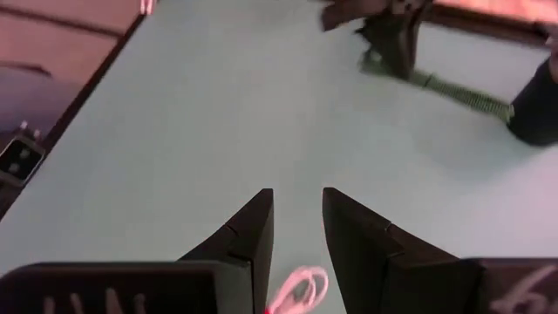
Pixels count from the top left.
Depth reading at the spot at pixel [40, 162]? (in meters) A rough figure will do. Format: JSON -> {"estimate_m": 0.33}
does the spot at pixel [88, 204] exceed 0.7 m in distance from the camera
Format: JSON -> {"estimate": false}
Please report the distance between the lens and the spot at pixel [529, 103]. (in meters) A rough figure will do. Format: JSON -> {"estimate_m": 0.37}
